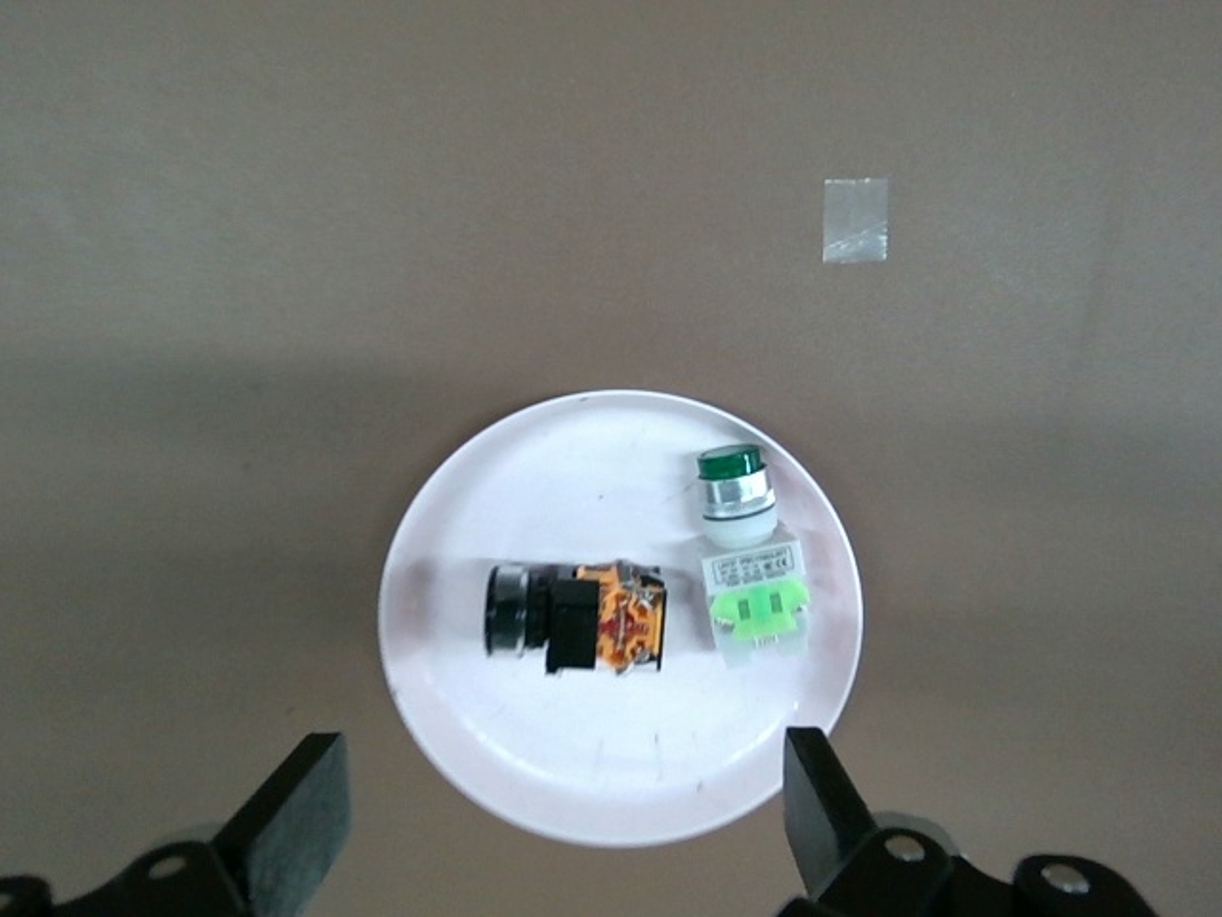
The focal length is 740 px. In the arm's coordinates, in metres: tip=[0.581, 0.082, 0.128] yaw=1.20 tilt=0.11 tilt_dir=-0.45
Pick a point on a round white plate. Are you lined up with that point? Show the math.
Round white plate: pixel (646, 755)
Going straight down, the gripper lands at: (592, 571)
Offset right in the image ~ 0.019 m
Offset up in the image ~ -0.087 m
Image right, in the arm's axes = (cos(yaw), sin(yaw)) = (cos(1.20), sin(1.20)) = (0.362, 0.932)
Image up, in the arm's axes = (-sin(yaw), cos(yaw)) = (-0.932, 0.362)
Move = offset right * image right + offset up * image up = 0.019 * (0.362, 0.932) + (-0.087) * (-0.932, 0.362) = (0.088, -0.014) m
New position = tip + move = (0.581, 0.082) + (0.088, -0.014) = (0.669, 0.068) m
Length of the move = sqrt(0.088**2 + (-0.014)**2) = 0.089 m
Lined up (within 0.02 m)? 0.089 >= 0.02, so no
